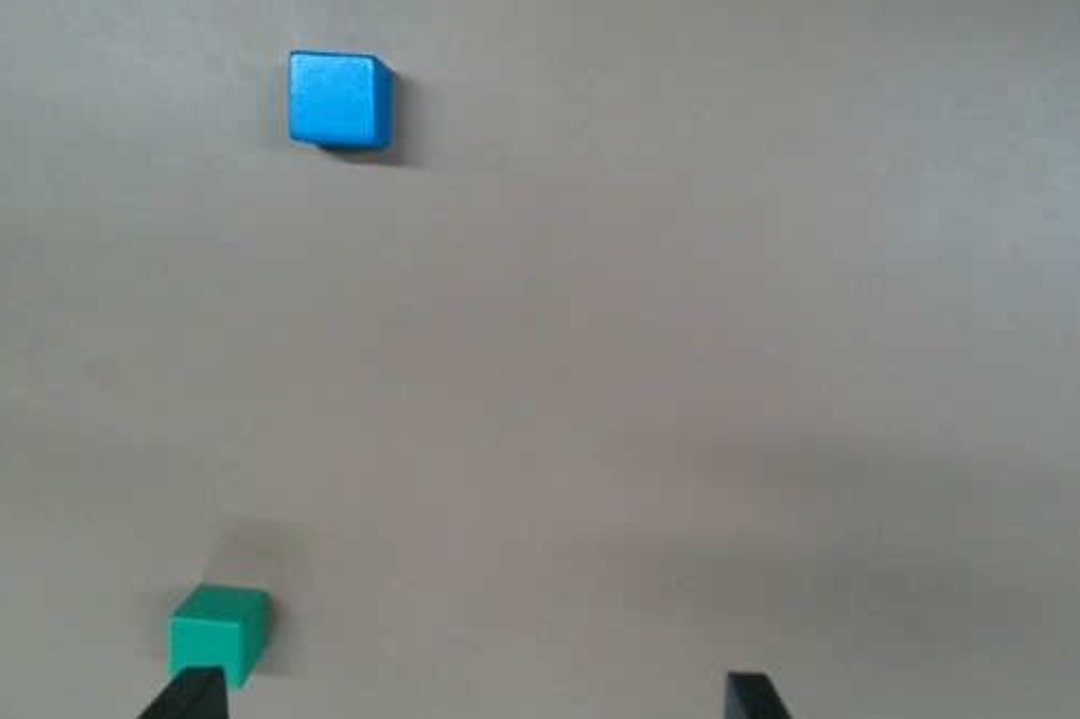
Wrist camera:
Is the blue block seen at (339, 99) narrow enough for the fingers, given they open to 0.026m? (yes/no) no
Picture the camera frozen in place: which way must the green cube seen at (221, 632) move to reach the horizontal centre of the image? right
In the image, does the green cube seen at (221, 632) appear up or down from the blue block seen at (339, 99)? down
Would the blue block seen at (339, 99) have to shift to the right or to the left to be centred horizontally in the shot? right
